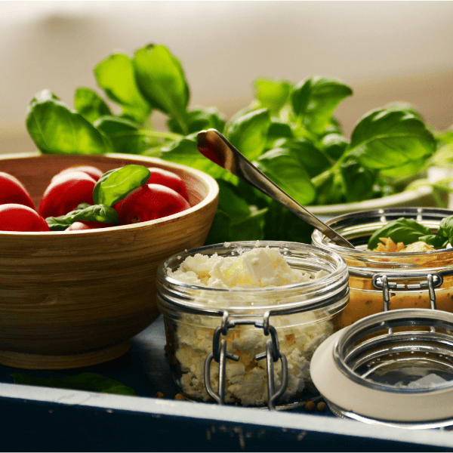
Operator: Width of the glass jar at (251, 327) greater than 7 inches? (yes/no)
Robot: no
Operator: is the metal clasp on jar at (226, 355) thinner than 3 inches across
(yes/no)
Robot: yes
